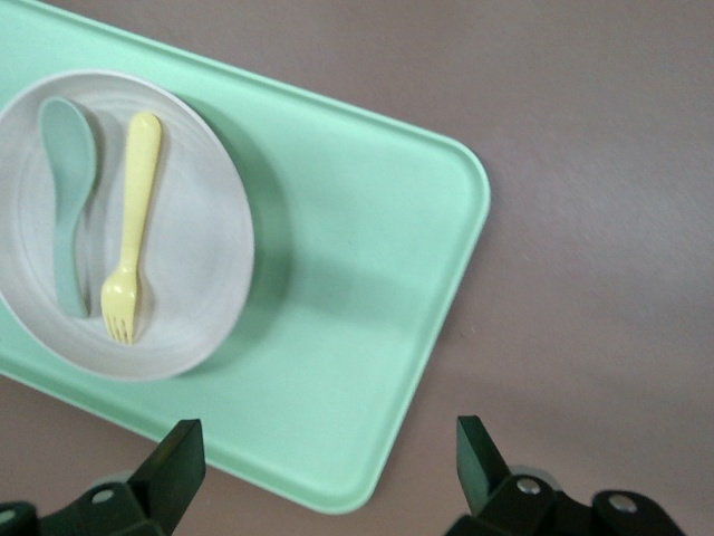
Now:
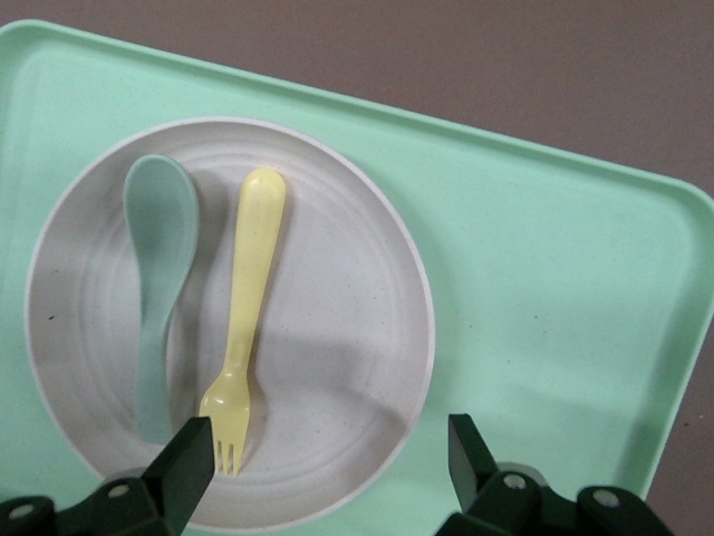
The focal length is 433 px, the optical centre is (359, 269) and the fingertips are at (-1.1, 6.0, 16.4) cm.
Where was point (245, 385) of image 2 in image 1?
[134, 278]
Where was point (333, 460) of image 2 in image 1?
[198, 338]
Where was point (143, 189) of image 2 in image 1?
[51, 123]
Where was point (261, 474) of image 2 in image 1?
[149, 344]
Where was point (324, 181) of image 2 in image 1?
[188, 126]
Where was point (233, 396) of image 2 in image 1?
[126, 286]
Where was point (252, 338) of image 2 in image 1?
[139, 243]
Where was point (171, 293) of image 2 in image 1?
[77, 205]
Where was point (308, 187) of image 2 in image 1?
[178, 129]
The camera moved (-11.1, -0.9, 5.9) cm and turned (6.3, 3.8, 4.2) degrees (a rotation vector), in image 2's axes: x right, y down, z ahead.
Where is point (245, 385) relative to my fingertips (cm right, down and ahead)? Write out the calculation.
Match in image 1: (134, 278)
Lens distortion: small
With the camera's turn undone = (134, 278) rotated by (-6.3, -3.8, -4.2) degrees = (97, 346)
Disparity in x = 97 - 245 = -148 px
Pixels from centre = 97 - 359 = -262 px
Depth = (focal length * move right - pixels from centre * move ahead) / disparity = (433 * (-11.1) - (-262) * 5.9) / (-148) = (-4806.3 - (-1545.8)) / (-148) = -3260.5 / (-148) = 22.0 cm
Right of the camera = (x - centre x) * depth / focal length = (245 - 359) * 22.0 / 433 = -5.8 cm
Down from the camera = (y - centre y) * depth / focal length = (385 - 269) * 22.0 / 433 = 5.9 cm
Offset = (right, down, depth) - fingertips = (-5.8, 5.9, 22.0) - (-1.1, 6.0, 16.4) = (-4.7, -0.1, 5.6) cm
If I closed now, would that point be between the fingertips? no
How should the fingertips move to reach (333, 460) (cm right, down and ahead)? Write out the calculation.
Match in image 1: (198, 338)
Lens distortion: small
With the camera's turn undone = (198, 338) rotated by (-6.3, -3.8, -4.2) degrees = (167, 404)
Disparity in x = 167 - 333 = -166 px
Pixels from centre = 167 - 359 = -192 px
Depth = (focal length * move right - pixels from centre * move ahead) / disparity = (433 * (-11.1) - (-192) * 5.9) / (-166) = (-4806.3 - (-1132.8)) / (-166) = -3673.5 / (-166) = 22.1 cm
Right of the camera = (x - centre x) * depth / focal length = (333 - 359) * 22.1 / 433 = -1.3 cm
Down from the camera = (y - centre y) * depth / focal length = (460 - 269) * 22.1 / 433 = 9.7 cm
Offset = (right, down, depth) - fingertips = (-1.3, 9.7, 22.1) - (-1.1, 6.0, 16.4) = (-0.2, 3.7, 5.7) cm
If I closed now, would that point be between the fingertips? no
